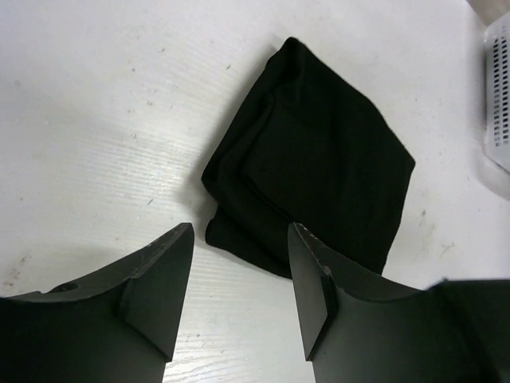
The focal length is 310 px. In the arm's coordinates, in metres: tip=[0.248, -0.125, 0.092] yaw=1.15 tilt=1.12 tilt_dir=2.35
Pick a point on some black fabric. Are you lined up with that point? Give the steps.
Black fabric: pixel (308, 155)
Where the gripper would land, going straight down: (170, 231)
Error right in the picture ≈ 0.114 m
Error up in the picture ≈ 0.066 m
Picture right, in the arm's axes = (cos(yaw), sin(yaw)) = (cos(1.15), sin(1.15)) = (0.408, 0.913)
Picture up, in the arm's axes = (-sin(yaw), cos(yaw)) = (-0.913, 0.408)
Move = error right × picture right + error up × picture up = 0.114 × (0.408, 0.913) + 0.066 × (-0.913, 0.408) = (-0.014, 0.131) m
Goal = tip + move = (0.248, -0.125) + (-0.014, 0.131) = (0.234, 0.006) m
Length of the move = √((-0.014)² + 0.131²) = 0.132 m
Lined up (within 0.02 m)? 0.132 ≥ 0.02, so no
